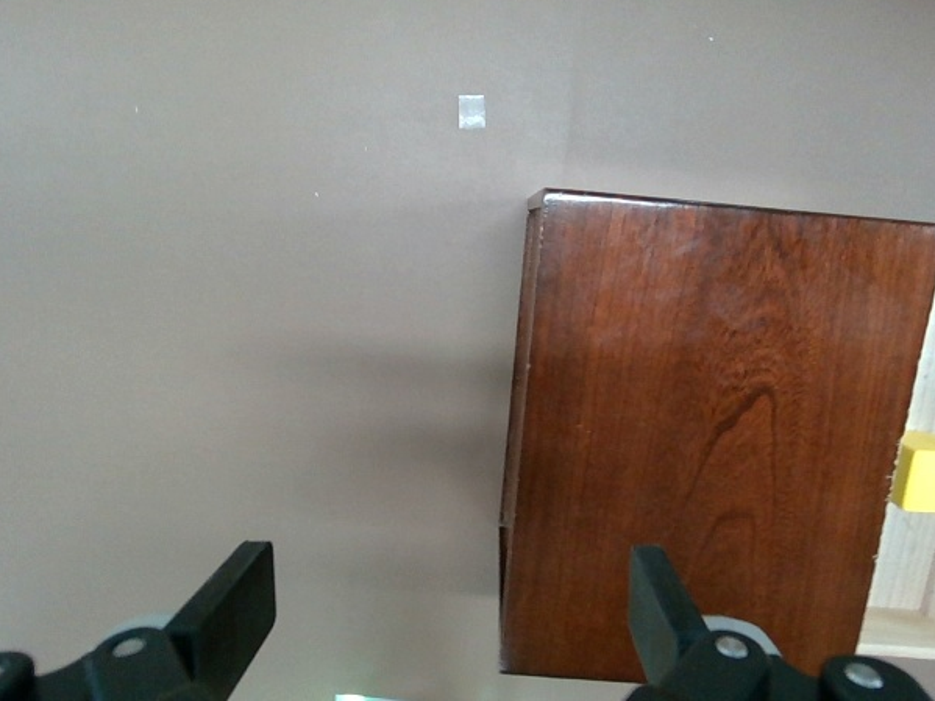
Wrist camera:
<question>What forward distance along the approach axis separates the fingertips from the box @ x=721, y=437?</question>
<answer>235 mm.</answer>
<question>Should you shift left or right to be lined up with the box @ x=721, y=437?</question>
<answer>It's right for the box @ x=721, y=437.</answer>
